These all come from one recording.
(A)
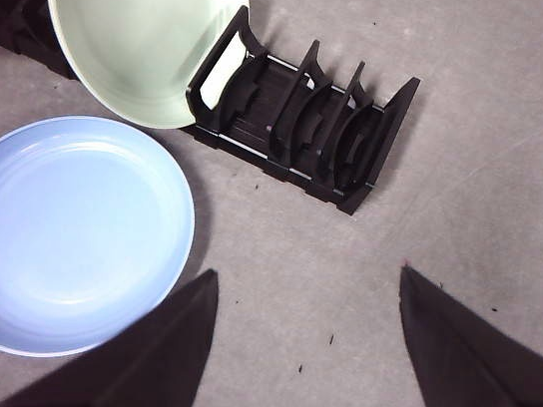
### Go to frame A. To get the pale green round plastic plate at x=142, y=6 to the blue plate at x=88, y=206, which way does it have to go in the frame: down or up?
down

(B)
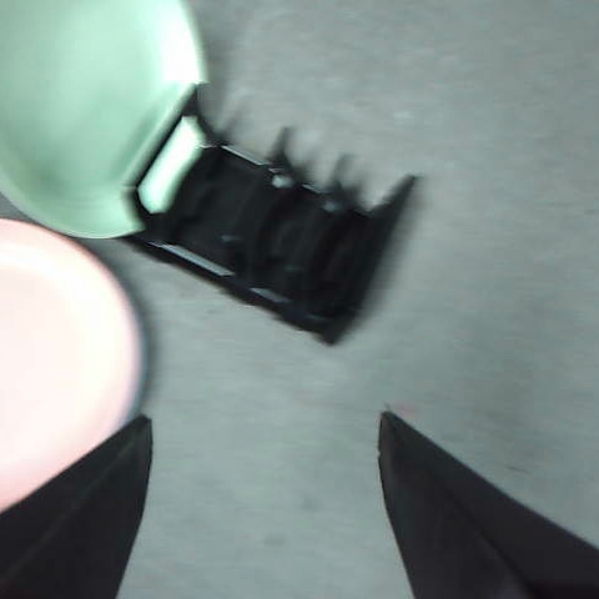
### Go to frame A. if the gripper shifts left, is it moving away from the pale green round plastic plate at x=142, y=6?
No.

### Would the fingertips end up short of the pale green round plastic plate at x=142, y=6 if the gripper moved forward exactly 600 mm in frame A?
No.

